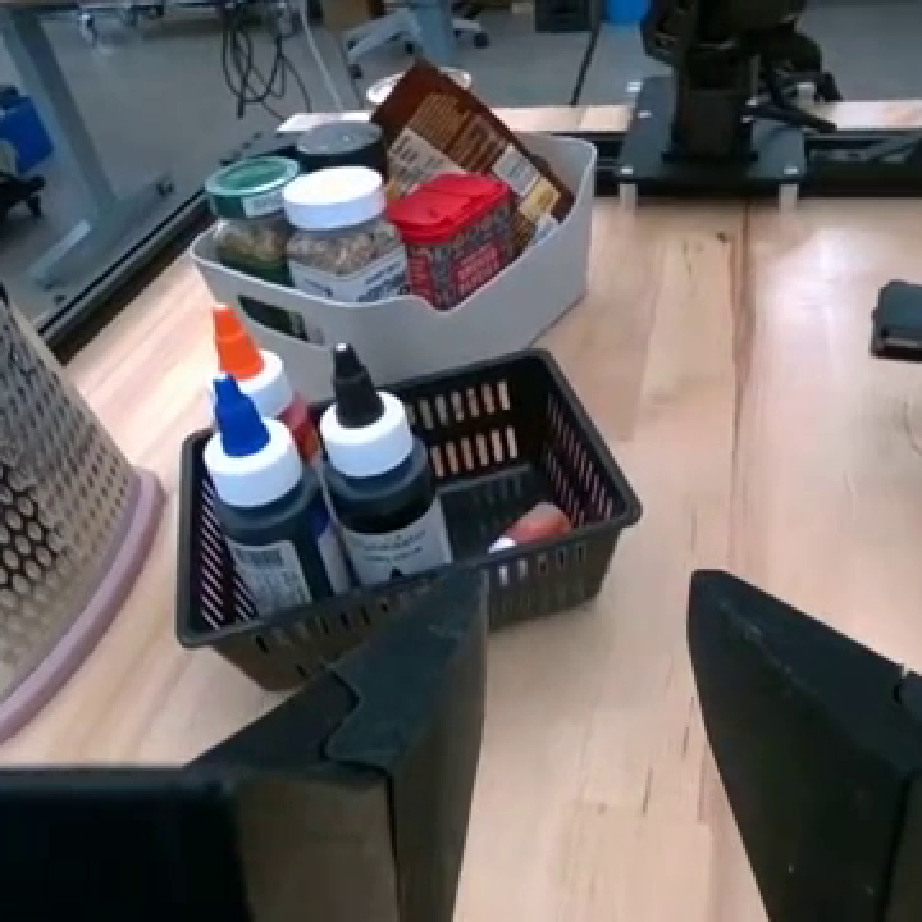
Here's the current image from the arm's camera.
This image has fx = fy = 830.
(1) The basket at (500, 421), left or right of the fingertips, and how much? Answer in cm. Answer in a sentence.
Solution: The side-to-side move that centers the gripper on the basket at (500, 421) is 1.8 centimetres to the left.
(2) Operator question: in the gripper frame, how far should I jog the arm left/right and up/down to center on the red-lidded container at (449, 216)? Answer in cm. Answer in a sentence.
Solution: In the gripper's own frame, pointing the fingers straight at the red-lidded container at (449, 216) calls for a shift of 4.4 centimetres to the left and 3.3 centimetres up.
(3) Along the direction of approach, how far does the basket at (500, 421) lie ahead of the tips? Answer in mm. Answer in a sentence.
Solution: The fingertips would draw level with the basket at (500, 421) after a forward move of 254 millimetres.
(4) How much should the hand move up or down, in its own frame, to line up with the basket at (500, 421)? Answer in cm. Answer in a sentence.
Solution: The up/down move of the end effector in its own frame that lines it up with the basket at (500, 421) is 5.0 centimetres down.
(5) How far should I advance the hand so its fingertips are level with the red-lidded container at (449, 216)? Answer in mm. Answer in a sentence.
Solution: In the pointing direction, the distance still to close between the jaws and the red-lidded container at (449, 216) is 319 millimetres.
